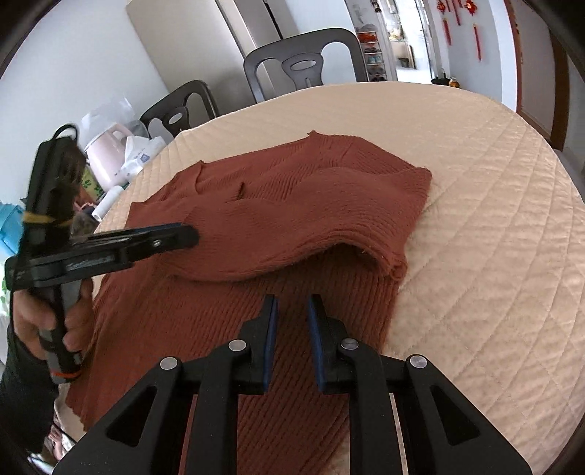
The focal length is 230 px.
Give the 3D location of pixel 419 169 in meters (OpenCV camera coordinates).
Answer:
(0.099, -0.058, 0.145)

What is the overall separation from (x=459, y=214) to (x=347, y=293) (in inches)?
4.10

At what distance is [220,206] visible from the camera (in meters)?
0.20

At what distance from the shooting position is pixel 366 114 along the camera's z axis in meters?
0.28

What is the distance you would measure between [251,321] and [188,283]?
94 millimetres

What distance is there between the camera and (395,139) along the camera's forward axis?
0.697ft

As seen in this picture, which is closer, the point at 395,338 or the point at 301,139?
the point at 395,338

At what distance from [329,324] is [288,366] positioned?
36mm

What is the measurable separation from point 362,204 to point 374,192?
14 millimetres

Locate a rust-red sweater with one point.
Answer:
[278,234]

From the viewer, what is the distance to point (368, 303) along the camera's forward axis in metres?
0.11

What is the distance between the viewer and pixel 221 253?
16.1 cm

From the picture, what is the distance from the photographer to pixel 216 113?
711 mm

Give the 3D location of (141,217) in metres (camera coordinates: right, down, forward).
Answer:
(-0.215, -0.040, 0.273)

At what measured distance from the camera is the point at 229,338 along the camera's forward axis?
124 millimetres

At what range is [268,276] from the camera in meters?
0.14

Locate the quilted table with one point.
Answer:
(494,227)

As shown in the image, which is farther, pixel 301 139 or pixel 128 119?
pixel 128 119

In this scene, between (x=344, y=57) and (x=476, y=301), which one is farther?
(x=344, y=57)
